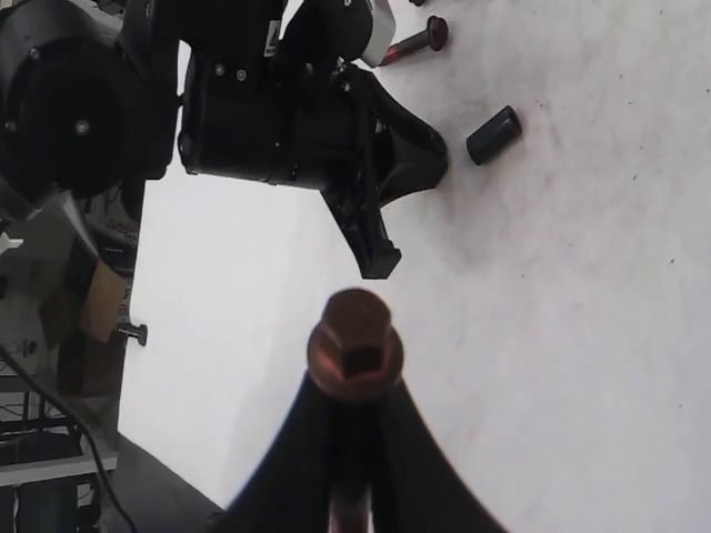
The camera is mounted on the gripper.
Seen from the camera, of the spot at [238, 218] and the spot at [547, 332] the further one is the spot at [238, 218].
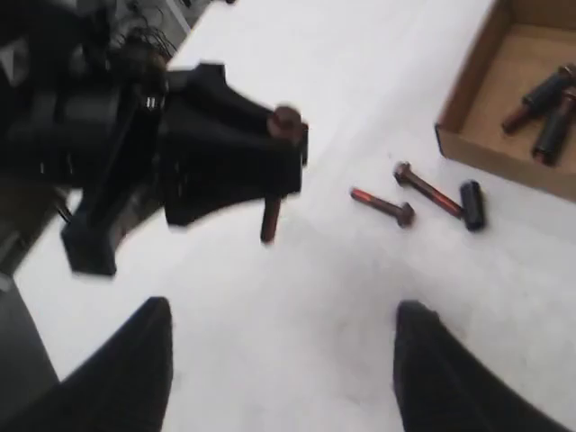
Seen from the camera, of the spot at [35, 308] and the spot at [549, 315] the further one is the spot at [35, 308].
